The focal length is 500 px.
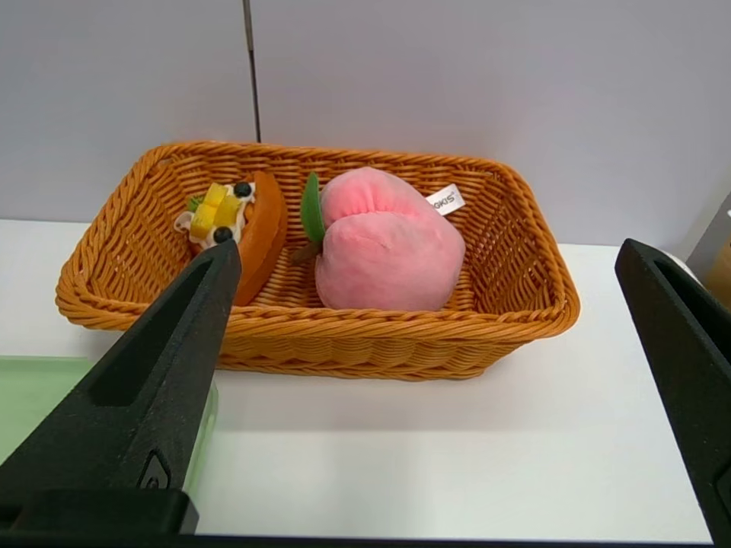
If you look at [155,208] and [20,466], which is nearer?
[20,466]

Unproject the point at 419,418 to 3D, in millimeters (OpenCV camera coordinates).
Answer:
(36, 95, 324)

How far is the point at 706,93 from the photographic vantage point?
0.39 m

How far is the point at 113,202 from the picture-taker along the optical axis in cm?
32.8

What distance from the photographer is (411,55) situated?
1.192 feet

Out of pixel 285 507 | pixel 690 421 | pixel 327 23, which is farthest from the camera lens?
pixel 327 23

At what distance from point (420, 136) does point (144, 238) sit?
0.733ft

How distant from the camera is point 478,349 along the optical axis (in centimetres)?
28.9

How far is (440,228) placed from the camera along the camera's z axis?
13.36 inches

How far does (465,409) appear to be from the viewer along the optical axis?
0.33 metres

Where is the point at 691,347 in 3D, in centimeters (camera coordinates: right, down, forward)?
(6.2, 1.4, 9.1)

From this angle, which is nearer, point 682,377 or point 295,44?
point 682,377

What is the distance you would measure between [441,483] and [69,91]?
38.3cm

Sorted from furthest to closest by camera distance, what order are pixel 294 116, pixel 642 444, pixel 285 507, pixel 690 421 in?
pixel 294 116 → pixel 642 444 → pixel 285 507 → pixel 690 421

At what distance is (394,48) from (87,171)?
0.896 feet

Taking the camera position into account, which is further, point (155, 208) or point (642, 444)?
point (155, 208)

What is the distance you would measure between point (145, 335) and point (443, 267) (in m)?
0.24

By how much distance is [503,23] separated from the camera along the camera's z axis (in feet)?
1.15

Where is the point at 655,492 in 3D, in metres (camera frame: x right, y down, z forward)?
(0.176, 0.132, 0.290)

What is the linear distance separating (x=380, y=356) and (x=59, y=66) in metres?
0.31

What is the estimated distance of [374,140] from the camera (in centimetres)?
40.6

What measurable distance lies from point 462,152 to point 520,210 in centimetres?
8.3

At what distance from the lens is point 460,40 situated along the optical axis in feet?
1.17
